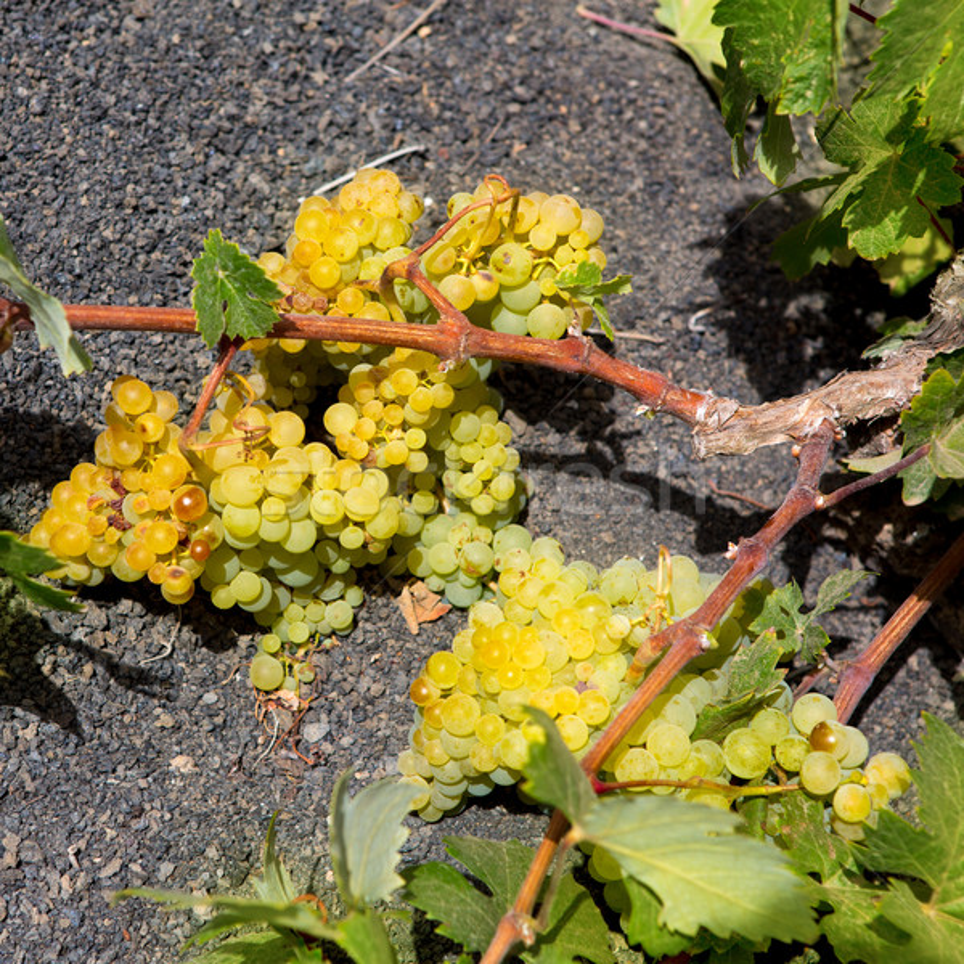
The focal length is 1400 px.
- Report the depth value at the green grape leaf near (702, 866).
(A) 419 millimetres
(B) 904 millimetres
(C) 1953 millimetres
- (A) 419 millimetres
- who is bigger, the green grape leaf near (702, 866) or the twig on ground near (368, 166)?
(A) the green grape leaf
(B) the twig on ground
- (A) the green grape leaf
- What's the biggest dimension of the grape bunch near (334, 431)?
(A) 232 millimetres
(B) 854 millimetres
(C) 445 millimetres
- (A) 232 millimetres
